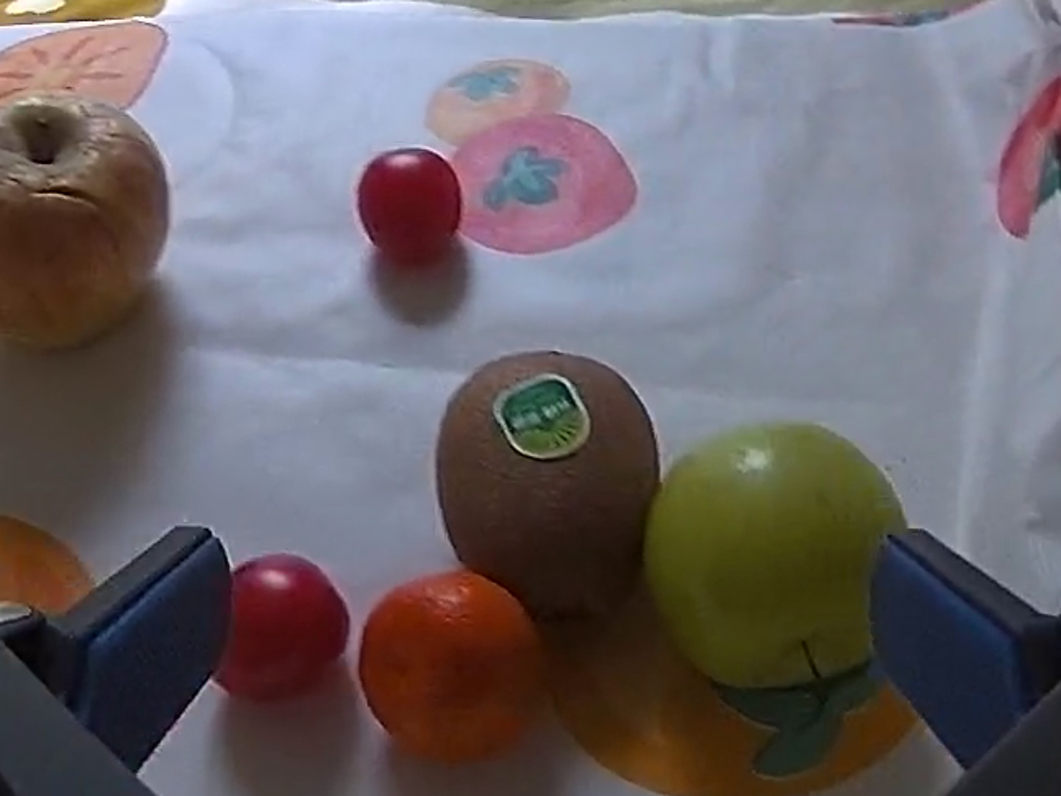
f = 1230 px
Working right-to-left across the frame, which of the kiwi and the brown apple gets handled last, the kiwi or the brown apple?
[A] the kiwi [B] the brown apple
[B] the brown apple
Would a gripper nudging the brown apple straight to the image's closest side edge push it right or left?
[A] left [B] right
[A] left
